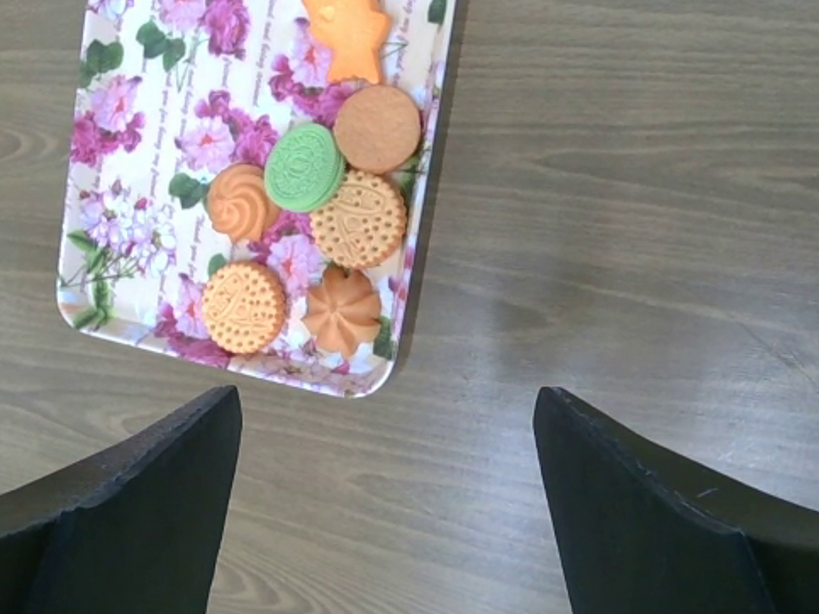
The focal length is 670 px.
The vertical direction in the picture that takes the flower-printed rectangular tray at [202, 63] to the dotted orange cookie at [245, 304] is down.
The sideways direction that takes the gripper toward the dotted orange cookie at [245, 304] is left.
The correct sideways move for the gripper to avoid the flower-printed rectangular tray at [202, 63] is to the right.
